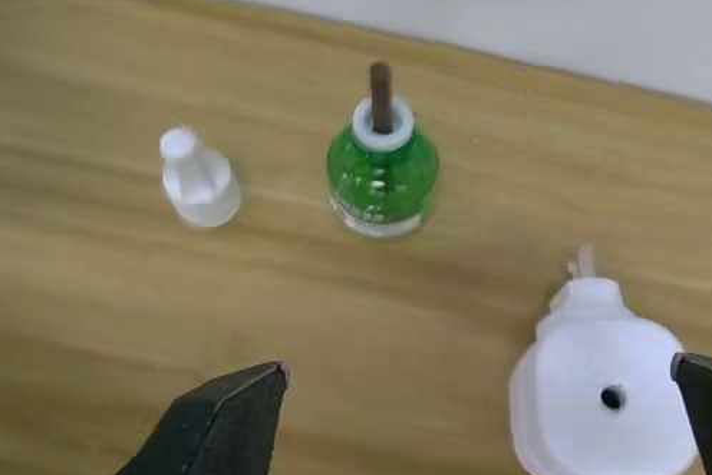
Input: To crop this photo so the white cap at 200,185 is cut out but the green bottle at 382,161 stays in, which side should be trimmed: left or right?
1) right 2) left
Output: 2
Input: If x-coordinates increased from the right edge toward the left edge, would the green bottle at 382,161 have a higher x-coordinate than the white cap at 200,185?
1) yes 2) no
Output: 2
